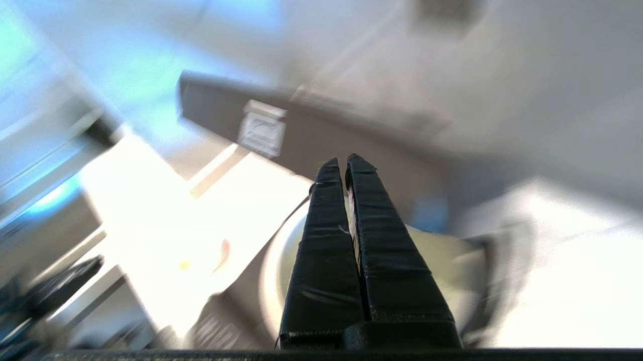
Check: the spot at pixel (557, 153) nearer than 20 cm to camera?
no
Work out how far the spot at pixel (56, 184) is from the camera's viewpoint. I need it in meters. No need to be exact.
About 1.00 m.
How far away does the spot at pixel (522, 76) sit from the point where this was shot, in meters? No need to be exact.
That's 0.43 m.
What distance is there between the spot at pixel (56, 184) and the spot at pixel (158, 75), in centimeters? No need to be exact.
My estimate is 67 cm.
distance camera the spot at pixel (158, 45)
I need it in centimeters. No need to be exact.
I'd say 61 cm.
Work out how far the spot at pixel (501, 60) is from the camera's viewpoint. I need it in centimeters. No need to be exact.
Looks like 43 cm.
